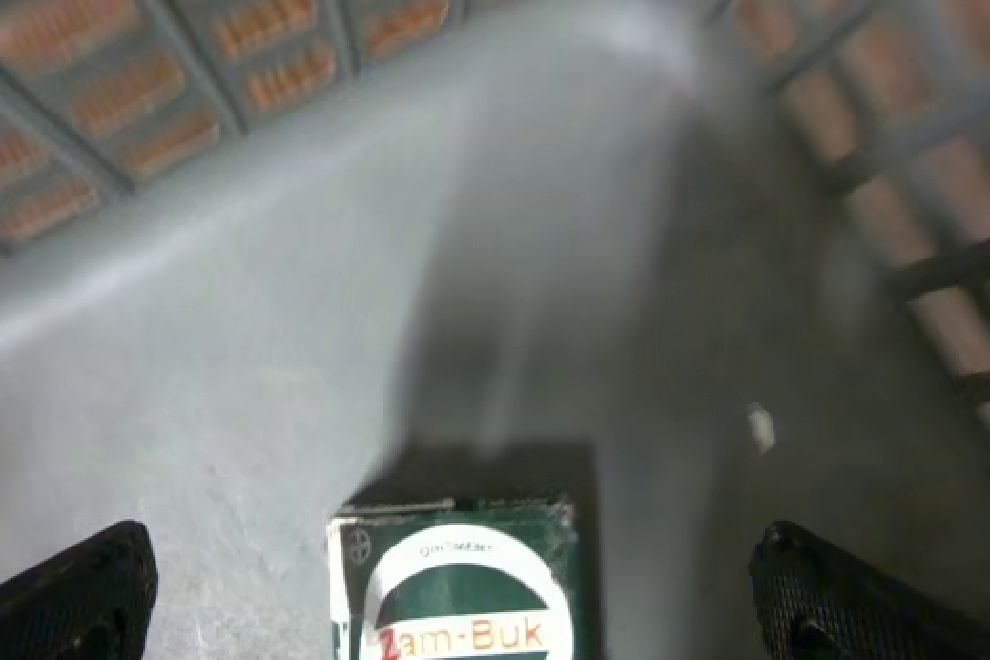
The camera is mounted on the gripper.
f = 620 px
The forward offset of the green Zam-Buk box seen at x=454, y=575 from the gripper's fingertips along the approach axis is 0.037 metres.
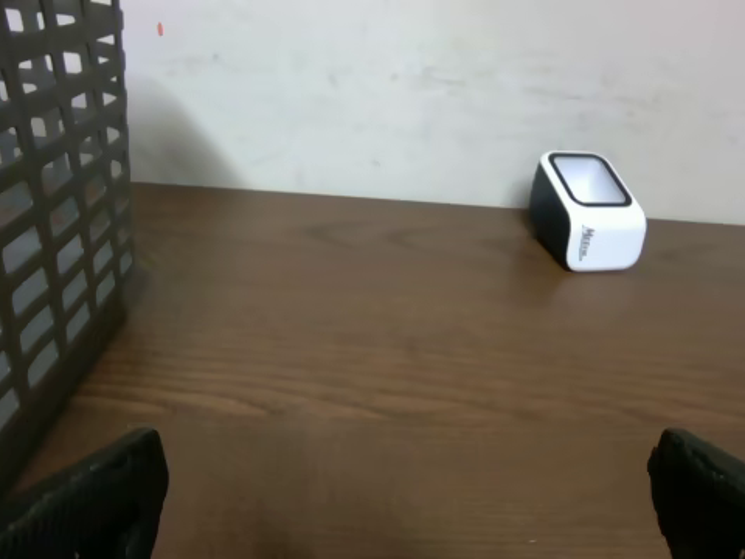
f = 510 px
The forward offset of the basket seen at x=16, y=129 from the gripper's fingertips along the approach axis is 0.154 metres.
